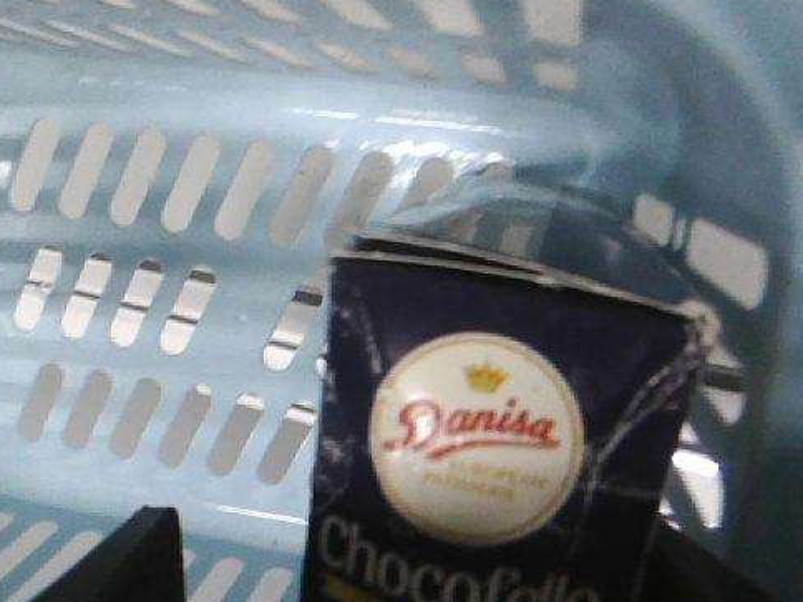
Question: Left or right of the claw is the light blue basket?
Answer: Left.

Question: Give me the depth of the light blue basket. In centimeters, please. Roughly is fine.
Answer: Approx. 26 cm.

